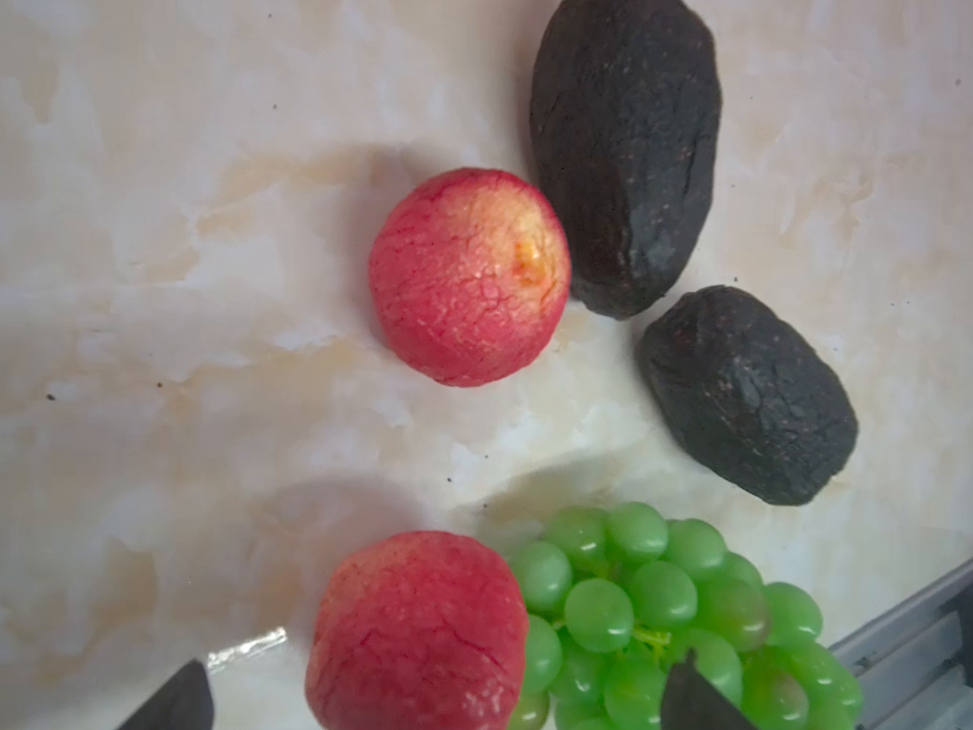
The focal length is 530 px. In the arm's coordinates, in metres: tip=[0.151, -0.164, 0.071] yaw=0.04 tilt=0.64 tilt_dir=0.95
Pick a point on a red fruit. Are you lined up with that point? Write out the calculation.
Red fruit: pixel (422, 623)
Where the gripper would land if lowered vertically: (391, 652)
Error right in the image ≈ 0.007 m
Error up in the image ≈ 0.005 m
Image right, in the arm's axes = (cos(yaw), sin(yaw)) = (cos(0.04), sin(0.04)) = (0.999, 0.040)
Image up, in the arm's axes = (-sin(yaw), cos(yaw)) = (-0.040, 0.999)
Move = error right * image right + error up * image up = 0.007 * (0.999, 0.040) + 0.005 * (-0.040, 0.999) = (0.007, 0.005) m
Goal = tip + move = (0.151, -0.164) + (0.007, 0.005) = (0.158, -0.159) m
Length of the move = sqrt(0.007^2 + 0.005^2) = 0.009 m
Lined up (within 0.02 m)? 0.009 < 0.02, so yes
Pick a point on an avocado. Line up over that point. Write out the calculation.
Avocado: pixel (626, 98)
Where the gripper would land if lowered vertically: (391, 652)
Error right in the image ≈ 0.068 m
Error up in the image ≈ 0.127 m
Image right, in the arm's axes = (cos(yaw), sin(yaw)) = (cos(0.04), sin(0.04)) = (0.999, 0.040)
Image up, in the arm's axes = (-sin(yaw), cos(yaw)) = (-0.040, 0.999)
Move = error right * image right + error up * image up = 0.068 * (0.999, 0.040) + 0.127 * (-0.040, 0.999) = (0.063, 0.130) m
Goal = tip + move = (0.151, -0.164) + (0.063, 0.130) = (0.214, -0.034) m
Length of the move = sqrt(0.063^2 + 0.130^2) = 0.144 m
Already lined up (within 0.02 m)? 0.144 >= 0.02, so no
